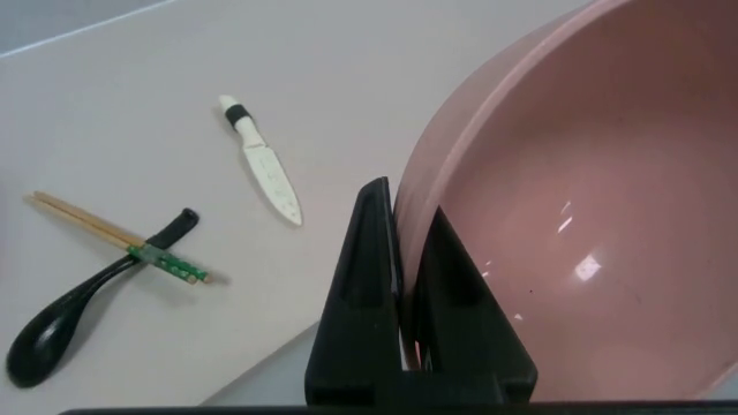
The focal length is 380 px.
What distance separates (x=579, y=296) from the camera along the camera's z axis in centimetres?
15.0

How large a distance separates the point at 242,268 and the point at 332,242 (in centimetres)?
7.6

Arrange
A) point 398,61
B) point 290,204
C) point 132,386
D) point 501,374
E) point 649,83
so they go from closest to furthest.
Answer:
point 501,374, point 649,83, point 132,386, point 290,204, point 398,61

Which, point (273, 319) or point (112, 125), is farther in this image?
point (112, 125)

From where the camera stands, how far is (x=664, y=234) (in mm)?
143

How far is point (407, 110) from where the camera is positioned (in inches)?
16.92

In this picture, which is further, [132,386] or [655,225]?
[132,386]

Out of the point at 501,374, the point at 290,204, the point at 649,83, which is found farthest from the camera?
the point at 290,204

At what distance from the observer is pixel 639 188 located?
0.14 meters

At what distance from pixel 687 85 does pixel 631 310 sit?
8.4 cm

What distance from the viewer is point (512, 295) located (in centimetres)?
14.8

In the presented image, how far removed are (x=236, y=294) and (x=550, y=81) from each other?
0.843 feet

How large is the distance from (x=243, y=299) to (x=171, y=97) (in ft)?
1.02

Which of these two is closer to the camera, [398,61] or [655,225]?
[655,225]

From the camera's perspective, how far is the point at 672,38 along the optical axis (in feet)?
0.35

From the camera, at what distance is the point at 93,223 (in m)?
0.33

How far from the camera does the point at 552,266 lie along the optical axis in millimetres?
151

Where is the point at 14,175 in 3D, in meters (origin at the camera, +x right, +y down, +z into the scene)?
(-0.366, -0.037, 0.384)

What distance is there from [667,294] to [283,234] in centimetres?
26.2

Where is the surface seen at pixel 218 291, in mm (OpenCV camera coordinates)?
(-117, 62, 292)

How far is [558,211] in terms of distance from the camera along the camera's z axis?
5.84 inches

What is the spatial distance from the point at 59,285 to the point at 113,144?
0.579ft

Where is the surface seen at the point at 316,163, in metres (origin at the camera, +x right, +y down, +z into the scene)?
(-0.051, -0.049, 0.378)
